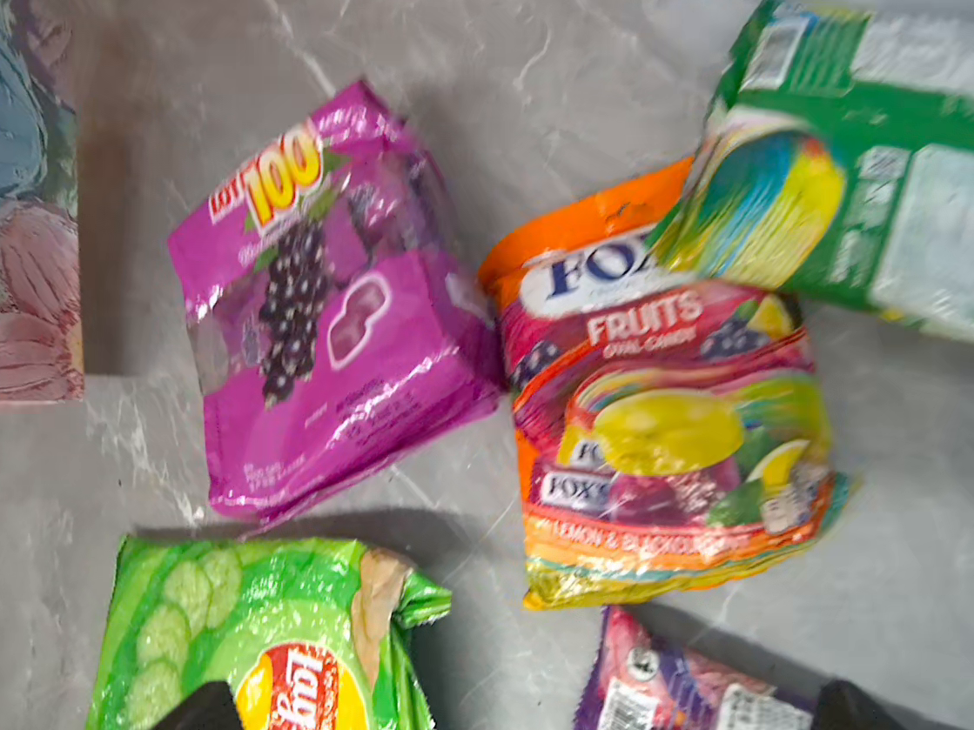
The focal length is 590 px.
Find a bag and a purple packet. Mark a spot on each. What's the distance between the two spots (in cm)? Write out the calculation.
Bag: at (678, 482), depth: about 21.3 cm
Purple packet: at (342, 330), depth: about 24.3 cm
Gap across the image: about 14.2 cm
Depth gap = 24.3 - 21.3 = 3.0 cm
Straight-line distance = sqrt(gap across the image^2 + depth gap^2) = sqrt(14.2^2 + 3.0^2) = 14.5 cm
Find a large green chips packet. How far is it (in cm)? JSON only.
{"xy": [934, 170], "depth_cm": 20.5}
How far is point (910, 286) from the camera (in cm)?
19.9
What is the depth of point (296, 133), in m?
0.270
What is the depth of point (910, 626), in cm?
21.2
